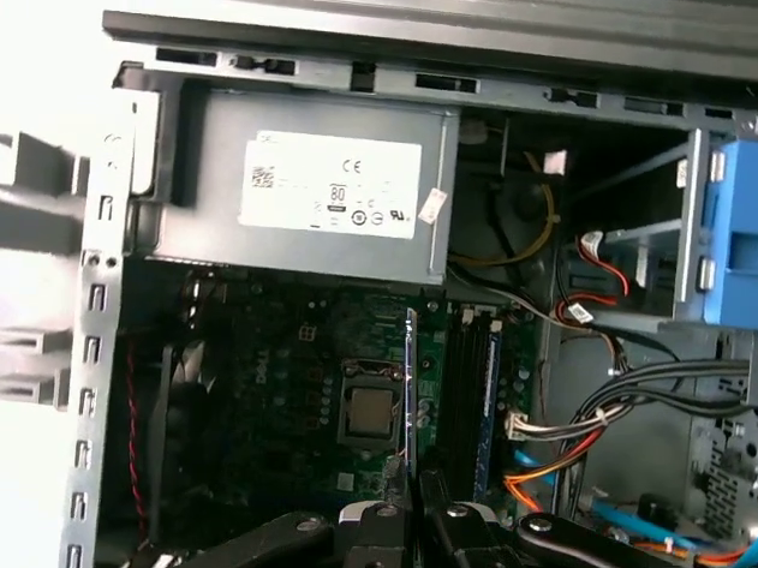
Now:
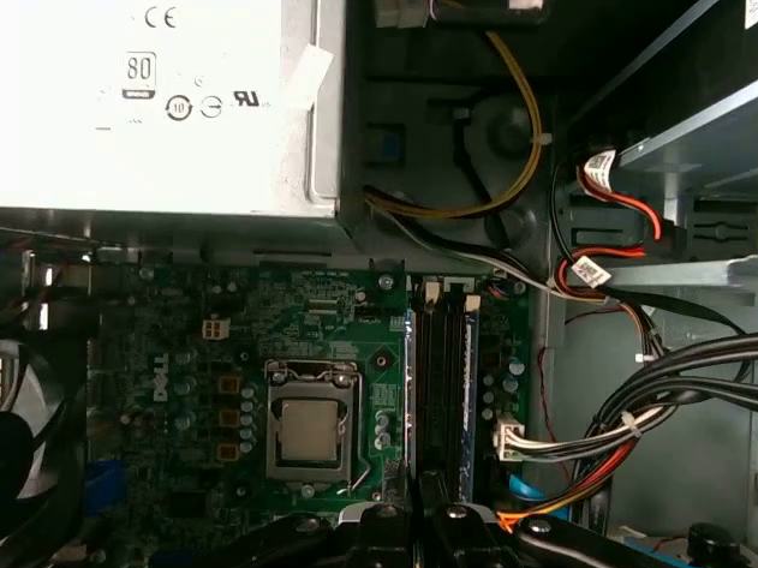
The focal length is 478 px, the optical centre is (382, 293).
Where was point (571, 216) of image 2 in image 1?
[569, 266]
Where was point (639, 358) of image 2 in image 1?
[611, 372]
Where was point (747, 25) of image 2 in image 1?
[678, 185]
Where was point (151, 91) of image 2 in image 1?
[344, 207]
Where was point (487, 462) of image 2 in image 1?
[498, 440]
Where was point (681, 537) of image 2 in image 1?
[634, 503]
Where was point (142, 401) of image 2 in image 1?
[247, 383]
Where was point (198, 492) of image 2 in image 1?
[286, 452]
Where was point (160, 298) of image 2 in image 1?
[266, 308]
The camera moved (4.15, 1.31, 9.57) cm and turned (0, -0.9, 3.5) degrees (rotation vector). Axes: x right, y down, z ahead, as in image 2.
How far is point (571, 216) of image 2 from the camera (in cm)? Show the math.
Same point in image 1: (569, 266)
Lens distortion: small
Corrected for the turn = (569, 266) rotated by (0, 0.9, -3.5) degrees = (576, 254)
Shift in y = 254 - 216 = 38 px
Pixels from centre = 254 - 293 = -39 px
Depth = (focal length × move down - pixels from centre × move ahead) / shift = (478 × 1.31 - (-39) × 9.57) / 38 = (626.18 - (-373.23)) / 38 = 999.41 / 38 = 26.3 cm
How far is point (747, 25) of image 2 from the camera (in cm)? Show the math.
Same point in image 1: (678, 185)
Lens distortion: small
Corrected for the turn = (678, 185) rotated by (0, 0.9, -3.5) degrees = (681, 166)
Shift in y = 166 - 25 = 141 px
Pixels from centre = 166 - 293 = -127 px
Depth = (focal length × move down - pixels from centre × move ahead) / shift = (478 × 1.31 - (-127) × 9.57) / 141 = (626.18 - (-1215.39)) / 141 = 1841.57 / 141 = 13.1 cm
